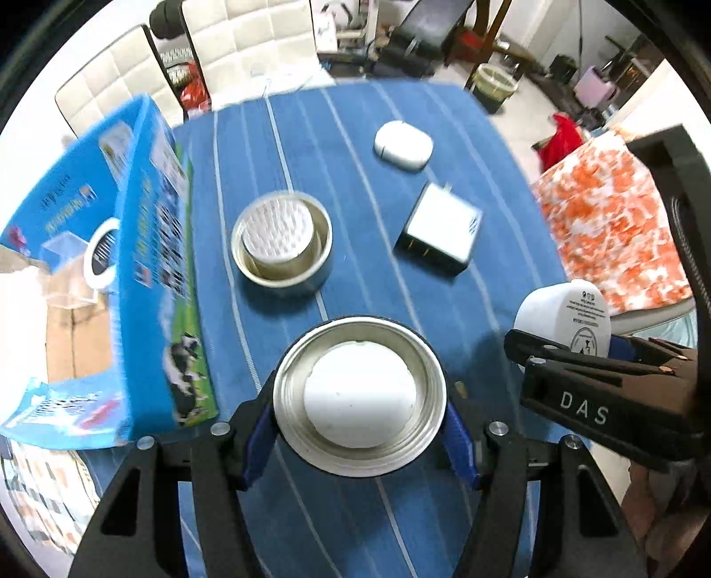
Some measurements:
Q1. i need the depth for the white earbud case
(Unit: millimeters)
Write "N/A" for anything that's not in the picture.
A1. about 229 millimetres

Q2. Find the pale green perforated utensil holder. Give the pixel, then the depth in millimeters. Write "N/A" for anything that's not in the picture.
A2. N/A

